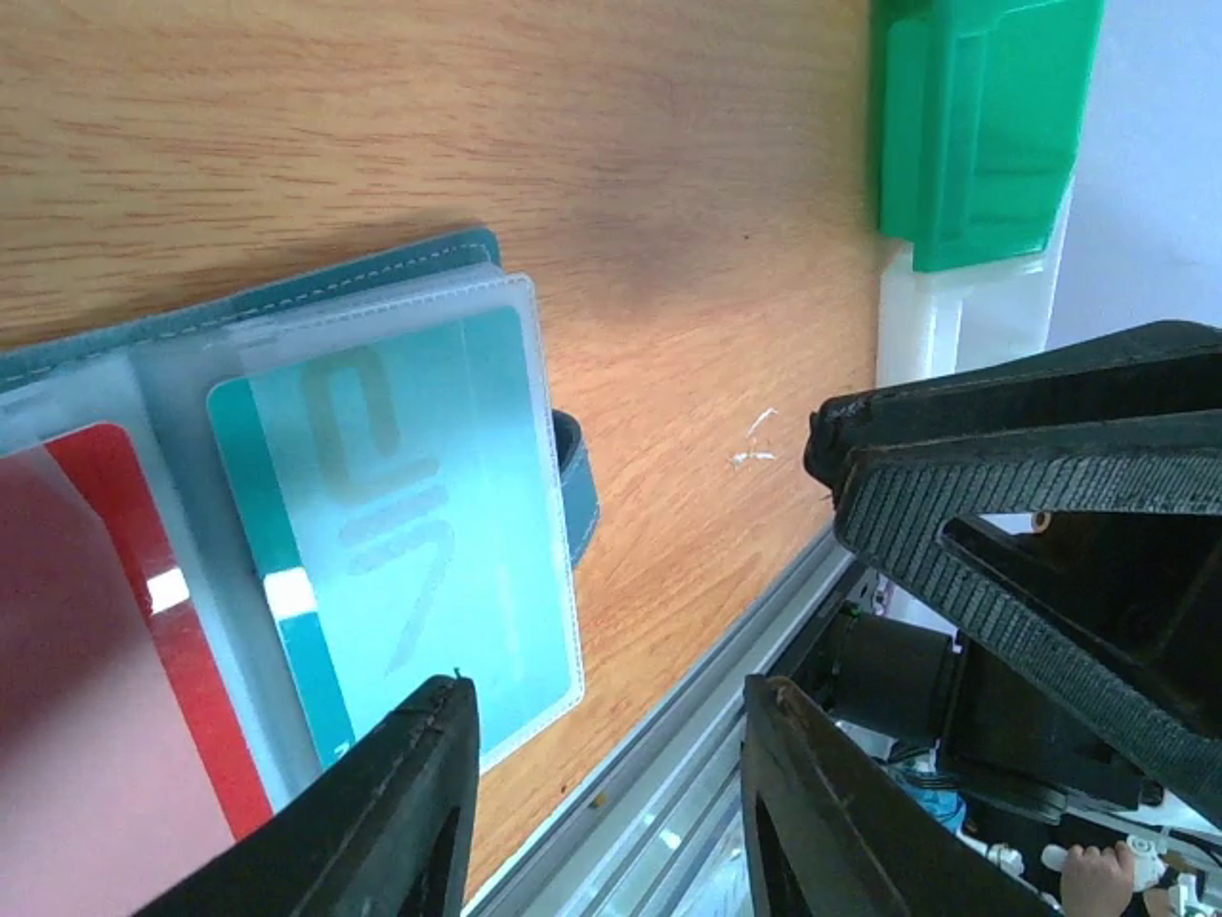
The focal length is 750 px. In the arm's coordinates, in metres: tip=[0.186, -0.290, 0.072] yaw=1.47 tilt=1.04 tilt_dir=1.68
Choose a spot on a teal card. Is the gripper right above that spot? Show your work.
Teal card: pixel (411, 518)
Spot straight below the gripper: (344, 617)
Offset right in the image ≈ 0.013 m
Offset up in the image ≈ 0.013 m
Image right, in the arm's axes = (cos(yaw), sin(yaw)) = (cos(1.47), sin(1.47)) = (0.101, 0.995)
Image up, in the arm's axes = (-sin(yaw), cos(yaw)) = (-0.995, 0.101)
Move = offset right * image right + offset up * image up = 0.013 * (0.101, 0.995) + 0.013 * (-0.995, 0.101) = (-0.012, 0.014) m
Target = tip + move = (0.186, -0.290) + (-0.012, 0.014) = (0.174, -0.276) m
Length of the move = sqrt((-0.012)^2 + 0.014^2) = 0.018 m
Lined up (within 0.02 m)? 0.018 < 0.02, so yes
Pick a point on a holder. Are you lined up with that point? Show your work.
Holder: pixel (289, 316)
Spot straight below the gripper: (344, 617)
Offset right in the image ≈ -0.003 m
Offset up in the image ≈ 0.048 m
Image right, in the arm's axes = (cos(yaw), sin(yaw)) = (cos(1.47), sin(1.47)) = (0.101, 0.995)
Image up, in the arm's axes = (-sin(yaw), cos(yaw)) = (-0.995, 0.101)
Move = offset right * image right + offset up * image up = -0.003 * (0.101, 0.995) + 0.048 * (-0.995, 0.101) = (-0.048, 0.002) m
Target = tip + move = (0.186, -0.290) + (-0.048, 0.002) = (0.138, -0.288) m
Length of the move = sqrt((-0.048)^2 + 0.002^2) = 0.048 m
Lined up (within 0.02 m)? 0.048 >= 0.02, so no
